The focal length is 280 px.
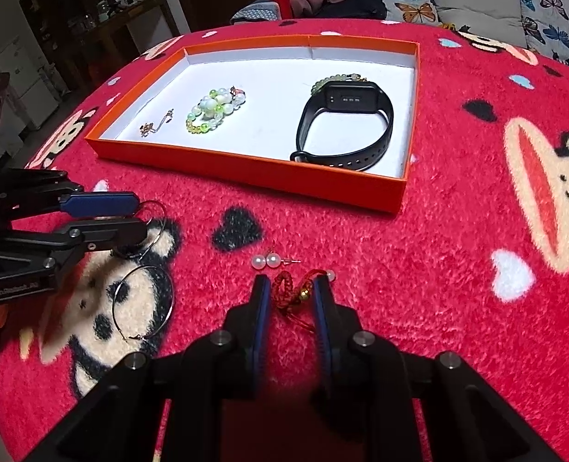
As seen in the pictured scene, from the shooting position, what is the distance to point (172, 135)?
238mm

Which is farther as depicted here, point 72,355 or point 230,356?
point 72,355

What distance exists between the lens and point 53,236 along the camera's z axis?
11.9 centimetres

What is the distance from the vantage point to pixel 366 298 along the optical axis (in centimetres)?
13.3

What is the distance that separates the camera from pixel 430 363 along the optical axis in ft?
0.23

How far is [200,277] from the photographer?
0.15 m

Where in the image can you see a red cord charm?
[286,288]

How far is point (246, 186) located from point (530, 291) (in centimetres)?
18.9

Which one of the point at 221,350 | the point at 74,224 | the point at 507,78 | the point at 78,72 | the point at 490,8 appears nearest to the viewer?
the point at 221,350

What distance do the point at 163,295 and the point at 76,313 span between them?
0.267 feet

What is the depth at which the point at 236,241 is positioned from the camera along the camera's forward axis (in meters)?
0.17

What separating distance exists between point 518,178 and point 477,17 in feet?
5.17

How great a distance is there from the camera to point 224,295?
0.15 meters

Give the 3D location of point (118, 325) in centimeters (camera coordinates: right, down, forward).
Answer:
(-10.2, 5.9, 14.6)

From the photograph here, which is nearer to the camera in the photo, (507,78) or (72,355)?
(72,355)

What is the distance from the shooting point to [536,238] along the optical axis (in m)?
0.12

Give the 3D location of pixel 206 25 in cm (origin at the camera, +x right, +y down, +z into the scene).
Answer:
(-72.8, -183.6, 198.9)

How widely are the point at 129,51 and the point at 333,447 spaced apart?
3360 mm
